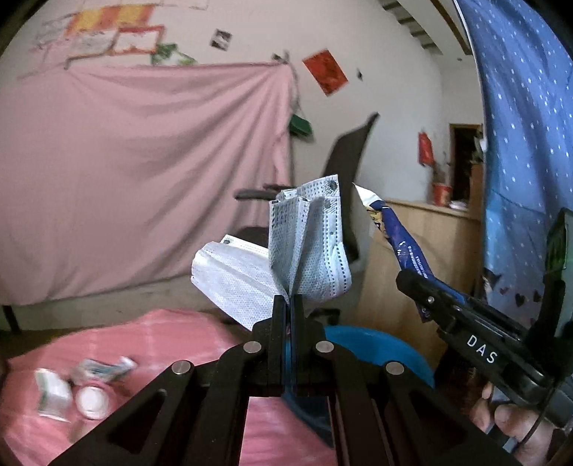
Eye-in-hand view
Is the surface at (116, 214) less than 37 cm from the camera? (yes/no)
No.
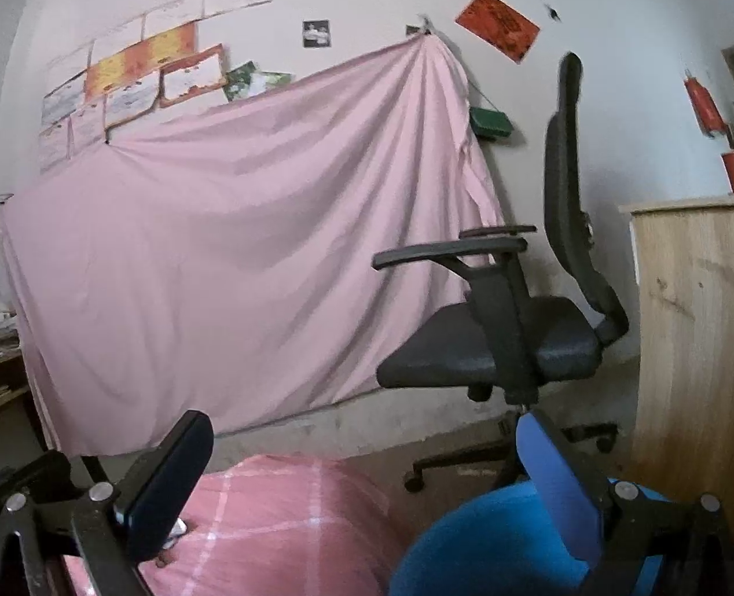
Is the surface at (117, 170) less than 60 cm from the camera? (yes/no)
No.
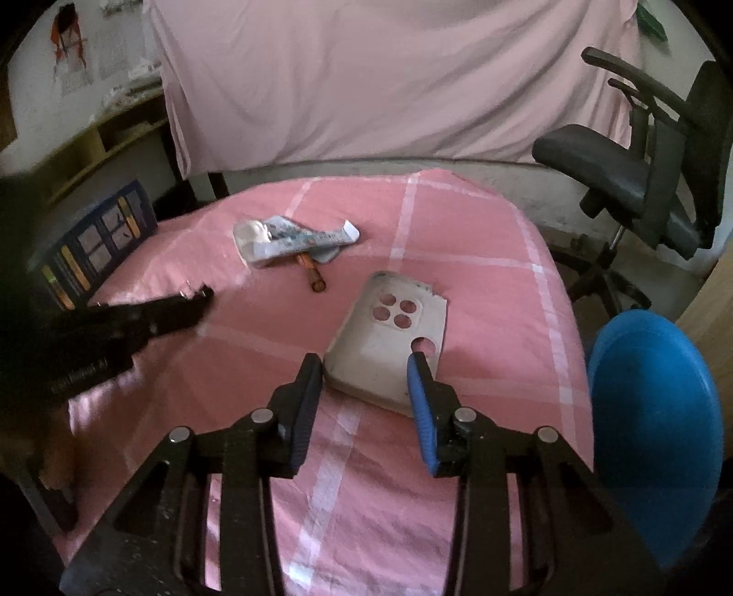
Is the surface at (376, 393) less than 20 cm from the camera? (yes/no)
Yes.
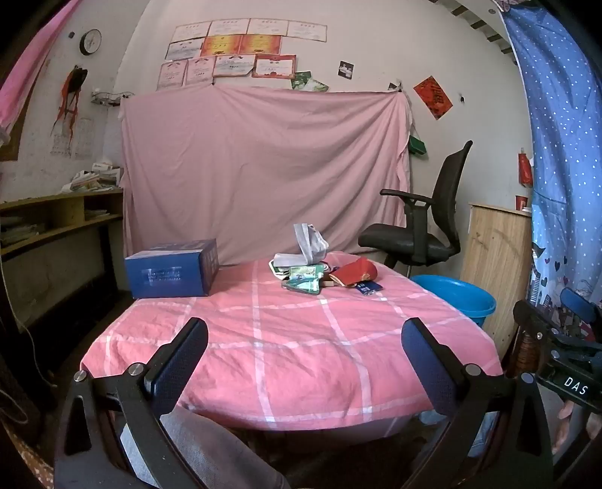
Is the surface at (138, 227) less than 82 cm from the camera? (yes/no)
No.
